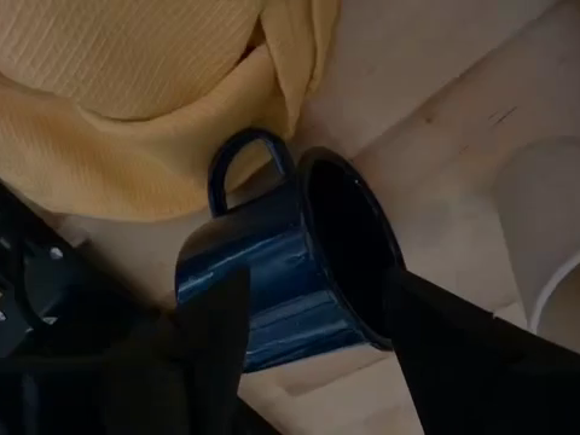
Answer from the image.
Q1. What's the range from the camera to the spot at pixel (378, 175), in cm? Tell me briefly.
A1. Somewhere near 22.8 cm.

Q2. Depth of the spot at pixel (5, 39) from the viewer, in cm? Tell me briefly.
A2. I'd say 14.7 cm.

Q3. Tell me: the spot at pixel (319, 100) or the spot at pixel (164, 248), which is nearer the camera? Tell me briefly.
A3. The spot at pixel (319, 100), by the look of it.

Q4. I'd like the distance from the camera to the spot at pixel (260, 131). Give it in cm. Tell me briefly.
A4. The camera is 21.1 cm from the spot at pixel (260, 131).

